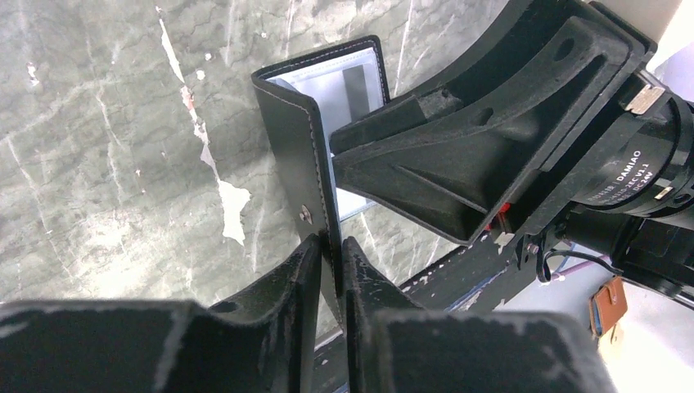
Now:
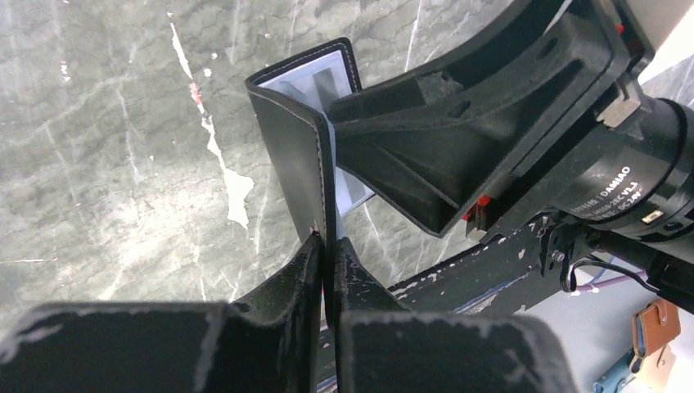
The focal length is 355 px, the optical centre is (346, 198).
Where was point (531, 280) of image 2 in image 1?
[509, 274]
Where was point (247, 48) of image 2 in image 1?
[243, 48]
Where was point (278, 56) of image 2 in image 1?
[275, 57]
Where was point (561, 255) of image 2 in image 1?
[535, 248]
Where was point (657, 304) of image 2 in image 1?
[608, 285]
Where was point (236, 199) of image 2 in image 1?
[231, 213]
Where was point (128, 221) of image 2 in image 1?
[111, 247]
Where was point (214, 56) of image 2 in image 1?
[207, 56]
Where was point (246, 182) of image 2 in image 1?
[242, 195]
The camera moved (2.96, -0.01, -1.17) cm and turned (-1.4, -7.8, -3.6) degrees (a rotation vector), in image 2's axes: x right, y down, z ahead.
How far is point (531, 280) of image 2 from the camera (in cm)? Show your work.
Same point in image 1: (509, 274)
Lens distortion: small
With the camera's turn undone = (509, 274) rotated by (1.4, 7.8, 3.6) degrees = (565, 283)
Parallax in x = 565 - 531 = 34 px
Pixels from centre = 565 - 346 = 219 px
Depth = (focal length * move right - pixels from centre * move ahead) / parallax = (355 * 2.96 - 219 * (-1.17)) / 34 = (1050.8 - (-256.23)) / 34 = 1307.03 / 34 = 38.4 cm
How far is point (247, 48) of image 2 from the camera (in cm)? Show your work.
Same point in image 1: (243, 48)
Lens distortion: small
With the camera's turn undone = (243, 48) rotated by (1.4, 7.8, 3.6) degrees = (302, 37)
Parallax in x = 302 - 247 = 55 px
Pixels from centre = 302 - 346 = -44 px
Depth = (focal length * move right - pixels from centre * move ahead) / parallax = (355 * 2.96 - (-44) * (-1.17)) / 55 = (1050.8 - 51.48) / 55 = 999.32 / 55 = 18.2 cm
